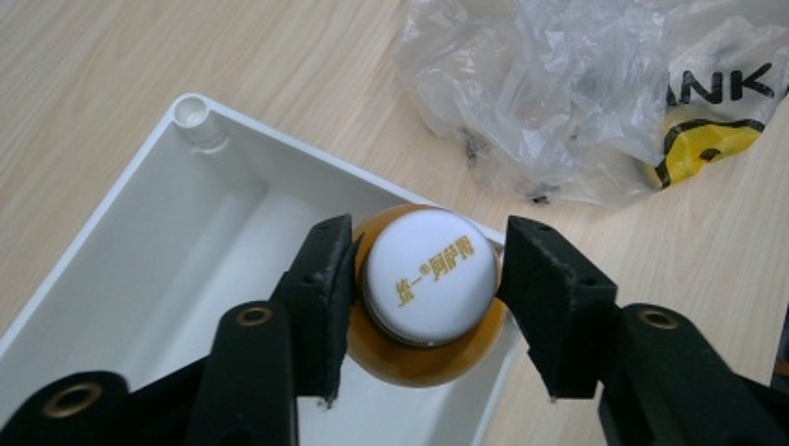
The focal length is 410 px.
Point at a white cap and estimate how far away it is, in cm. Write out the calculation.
Pixel: (430, 268)
Opposite edges: (430, 209), (430, 344)
Span in the image = 344 - 209 = 135 px
True span ≈ 2.9 cm
Distance from the camera = focal length * true span / span in the image = 410 * 2.9 / 135 = 8.8 cm
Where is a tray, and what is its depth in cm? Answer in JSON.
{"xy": [187, 242], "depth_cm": 24.7}
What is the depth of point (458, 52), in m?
0.22
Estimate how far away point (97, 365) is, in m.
0.22
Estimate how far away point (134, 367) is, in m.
0.24
